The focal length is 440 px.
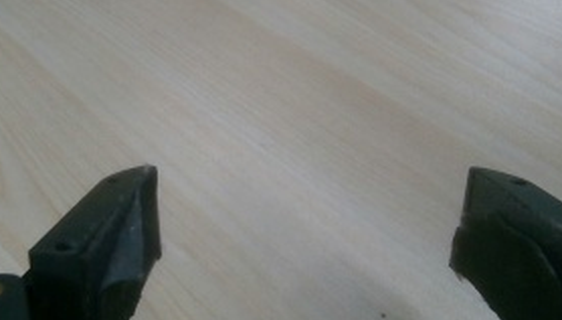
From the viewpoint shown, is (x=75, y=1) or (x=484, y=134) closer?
(x=484, y=134)

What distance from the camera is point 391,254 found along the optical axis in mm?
146

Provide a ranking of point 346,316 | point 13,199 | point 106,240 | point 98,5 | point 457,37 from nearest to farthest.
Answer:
point 106,240
point 346,316
point 13,199
point 457,37
point 98,5

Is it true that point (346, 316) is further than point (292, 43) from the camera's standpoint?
No

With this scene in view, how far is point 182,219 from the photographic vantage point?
15.7cm

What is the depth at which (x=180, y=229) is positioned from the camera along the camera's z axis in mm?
155

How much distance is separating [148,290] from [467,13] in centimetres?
17.5

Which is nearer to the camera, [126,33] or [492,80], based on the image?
[492,80]

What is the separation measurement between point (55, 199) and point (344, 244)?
0.358ft

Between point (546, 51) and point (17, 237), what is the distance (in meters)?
0.220

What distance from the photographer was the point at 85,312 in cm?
6.5

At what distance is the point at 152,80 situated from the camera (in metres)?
0.191

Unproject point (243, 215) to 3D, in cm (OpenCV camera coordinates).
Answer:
(-1.3, 2.0, 15.6)

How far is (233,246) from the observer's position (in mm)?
151

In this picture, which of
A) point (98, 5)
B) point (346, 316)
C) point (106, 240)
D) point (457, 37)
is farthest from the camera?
point (98, 5)

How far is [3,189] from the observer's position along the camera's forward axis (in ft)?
0.551

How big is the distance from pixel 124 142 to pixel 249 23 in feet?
0.261

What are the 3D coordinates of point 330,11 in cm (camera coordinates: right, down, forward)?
(2.3, -6.9, 20.4)

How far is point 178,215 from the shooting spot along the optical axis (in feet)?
0.517

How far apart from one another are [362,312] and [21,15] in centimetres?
21.6

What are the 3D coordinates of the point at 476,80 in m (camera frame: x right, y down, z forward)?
(0.078, -0.032, 0.179)

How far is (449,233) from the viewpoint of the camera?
0.148m

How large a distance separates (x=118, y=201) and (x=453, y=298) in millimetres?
108
